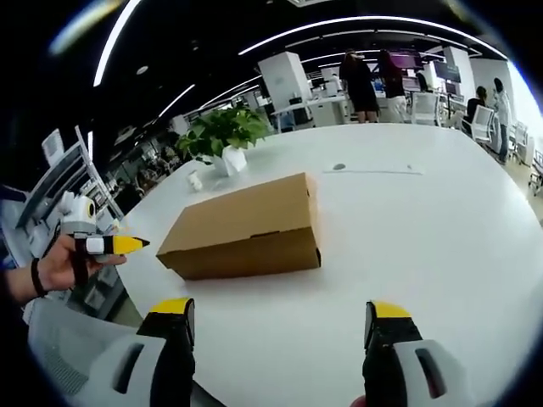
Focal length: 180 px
distance from camera to the spot at pixel (x=241, y=144)?
[A] 65 cm
[B] 18 cm
[C] 121 cm
[D] 35 cm
Answer: [A] 65 cm
quick q: the plant at (x=222, y=134) farther from cam than the spot at pixel (x=410, y=271)?
[A] Yes
[B] No
Answer: [A] Yes
What distance is the shoe box at (x=247, y=229) from the camera at?
[A] 25 cm
[B] 15 cm
Answer: [A] 25 cm
Are the camera and the spot at pixel (x=298, y=119) separated by more than 300 cm?
[A] Yes
[B] No
Answer: [A] Yes
What is the distance between the camera and the spot at pixel (x=165, y=158)?
[A] 923 cm
[B] 452 cm
Answer: [B] 452 cm
